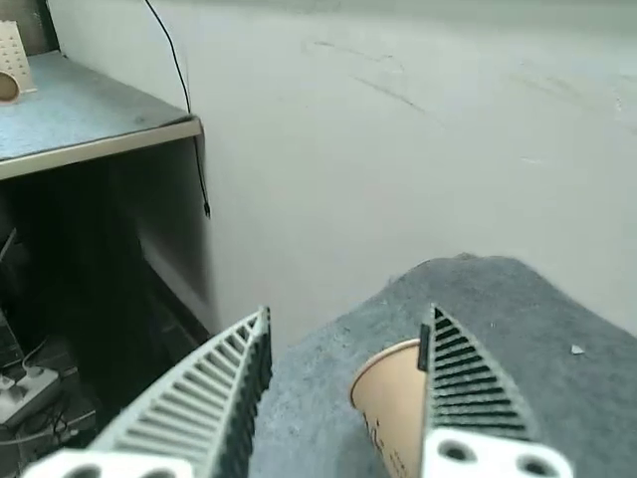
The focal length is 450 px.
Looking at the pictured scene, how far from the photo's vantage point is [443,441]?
0.07 meters

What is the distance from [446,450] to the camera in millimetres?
73

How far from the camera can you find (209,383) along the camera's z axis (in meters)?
0.09
